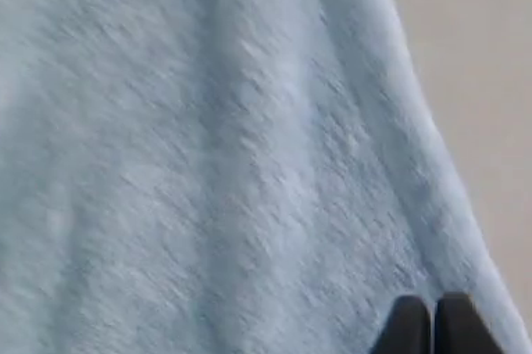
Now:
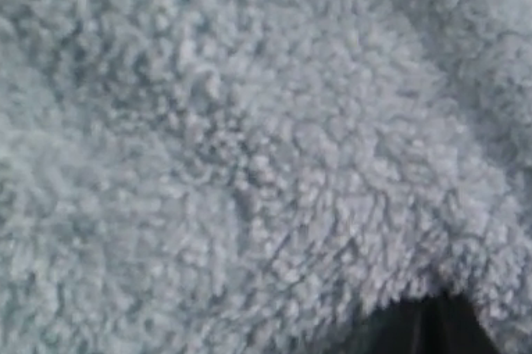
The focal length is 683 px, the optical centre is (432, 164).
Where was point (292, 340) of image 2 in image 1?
out of view
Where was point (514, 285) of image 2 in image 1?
out of view
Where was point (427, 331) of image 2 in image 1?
on the gripper
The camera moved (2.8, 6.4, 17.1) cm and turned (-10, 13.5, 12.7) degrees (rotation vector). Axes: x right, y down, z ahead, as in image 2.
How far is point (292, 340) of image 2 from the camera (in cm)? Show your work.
In image 1: out of view, so can't triangulate
Depth ≈ 10.9 cm
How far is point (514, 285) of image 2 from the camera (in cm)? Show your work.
In image 1: out of view, so can't triangulate
Depth ≈ 11.2 cm
